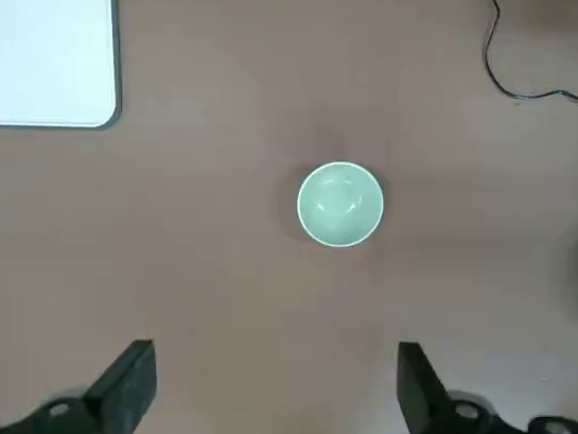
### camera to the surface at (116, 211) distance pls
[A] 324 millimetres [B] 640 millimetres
B

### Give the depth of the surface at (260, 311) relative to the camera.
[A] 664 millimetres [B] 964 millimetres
A

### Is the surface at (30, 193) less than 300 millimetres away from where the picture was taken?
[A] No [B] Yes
A

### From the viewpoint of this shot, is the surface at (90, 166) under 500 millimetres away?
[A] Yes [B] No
B

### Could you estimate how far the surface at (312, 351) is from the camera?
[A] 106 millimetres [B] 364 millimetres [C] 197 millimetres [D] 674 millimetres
D

